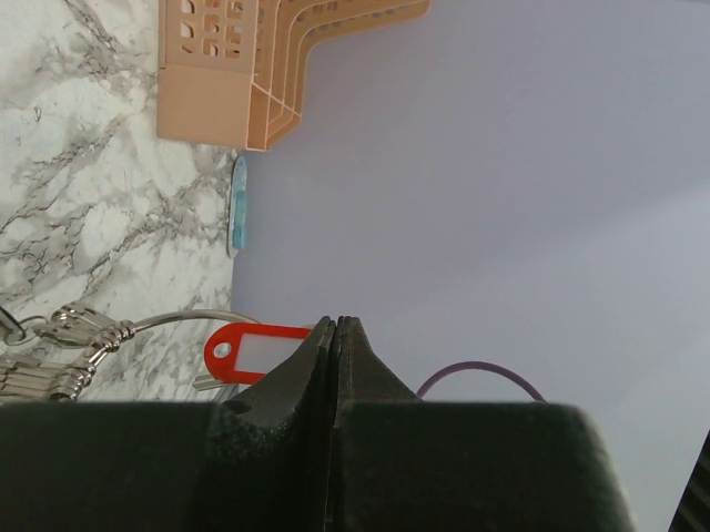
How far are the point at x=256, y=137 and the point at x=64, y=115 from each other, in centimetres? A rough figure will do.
22
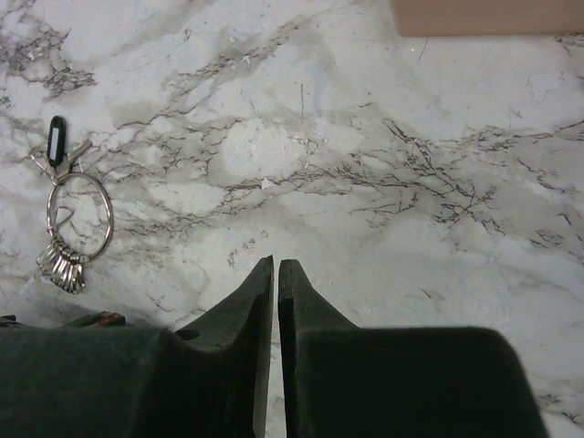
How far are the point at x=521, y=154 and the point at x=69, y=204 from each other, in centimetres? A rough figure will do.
37
